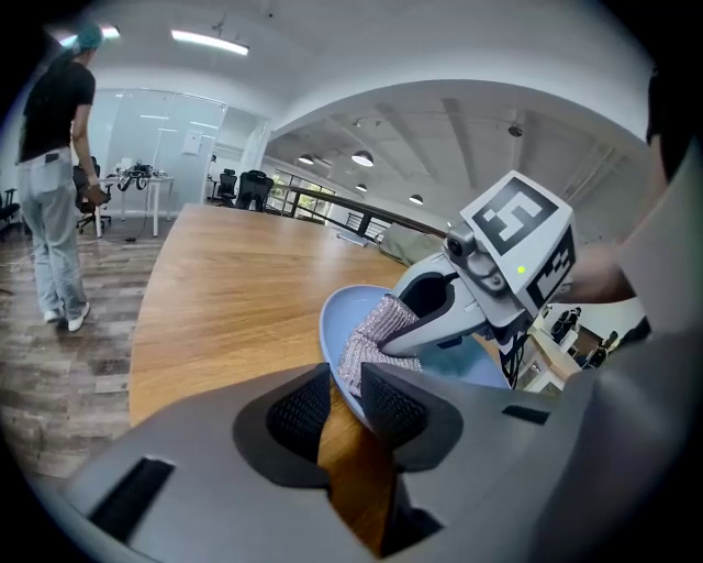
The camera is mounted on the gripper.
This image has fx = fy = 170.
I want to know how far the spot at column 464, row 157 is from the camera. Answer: Around 295.3 cm.
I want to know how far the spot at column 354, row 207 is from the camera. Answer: Around 125.3 cm.
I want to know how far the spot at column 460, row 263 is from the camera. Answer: Around 13.3 cm.
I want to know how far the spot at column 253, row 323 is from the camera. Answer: Around 15.2 cm.
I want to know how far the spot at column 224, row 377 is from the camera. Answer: Around 9.5 cm.
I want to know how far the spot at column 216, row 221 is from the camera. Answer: Around 38.1 cm.
